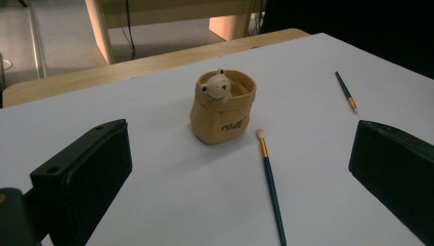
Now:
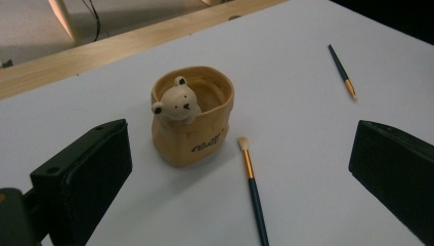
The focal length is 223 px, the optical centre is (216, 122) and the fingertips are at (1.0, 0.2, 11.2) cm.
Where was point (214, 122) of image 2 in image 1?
[240, 107]
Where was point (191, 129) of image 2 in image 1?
[224, 109]
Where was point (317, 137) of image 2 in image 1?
[322, 137]
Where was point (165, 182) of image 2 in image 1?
[196, 155]
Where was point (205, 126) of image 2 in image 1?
[233, 109]
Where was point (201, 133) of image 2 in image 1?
[230, 114]
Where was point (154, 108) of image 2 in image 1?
[201, 87]
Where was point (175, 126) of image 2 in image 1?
[213, 105]
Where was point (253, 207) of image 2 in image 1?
[267, 177]
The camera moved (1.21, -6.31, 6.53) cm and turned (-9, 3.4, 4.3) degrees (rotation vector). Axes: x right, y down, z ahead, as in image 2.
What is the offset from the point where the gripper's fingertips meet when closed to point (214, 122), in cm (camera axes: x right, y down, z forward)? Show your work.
Same point in image 1: (240, 107)
Lens distortion: small
Corrected for the turn = (240, 107) rotated by (9, -3.4, -4.3) degrees = (225, 70)
Shift in y = 70 − 122 = -52 px
Pixels from centre = 70 − 122 = -52 px
Depth = (focal length × move down − pixels from centre × move ahead) ÷ shift = (223 × (-6.31) − (-52) × 6.53) ÷ (-52) = (-1407.13 − (-339.56)) ÷ (-52) = -1067.57 ÷ (-52) = 20.5 cm
Right of the camera = (x − centre x) × depth ÷ focal length = (214 − 216) × 20.5 ÷ 223 = -0.2 cm
Down from the camera = (y − centre y) × depth ÷ focal length = (122 − 122) × 20.5 ÷ 223 = 0.0 cm
Offset = (right, down, depth) − fingertips = (-0.2, 0.0, 20.5) − (1.0, 0.2, 11.2) = (-1.2, -0.2, 9.3) cm
Is that point where the fingertips would close? no
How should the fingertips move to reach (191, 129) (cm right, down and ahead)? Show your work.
Same point in image 1: (224, 109)
Lens distortion: small
Corrected for the turn = (224, 109) rotated by (9, -3.4, -4.3) degrees = (208, 73)
Shift in y = 73 − 129 = -56 px
Pixels from centre = 73 − 122 = -49 px
Depth = (focal length × move down − pixels from centre × move ahead) ÷ shift = (223 × (-6.31) − (-49) × 6.53) ÷ (-56) = (-1407.13 − (-319.97)) ÷ (-56) = -1087.16 ÷ (-56) = 19.4 cm
Right of the camera = (x − centre x) × depth ÷ focal length = (191 − 216) × 19.4 ÷ 223 = -2.2 cm
Down from the camera = (y − centre y) × depth ÷ focal length = (129 − 122) × 19.4 ÷ 223 = 0.6 cm
Offset = (right, down, depth) − fingertips = (-2.2, 0.6, 19.4) − (1.0, 0.2, 11.2) = (-3.2, 0.4, 8.2) cm
Is that point where the fingertips would close? no
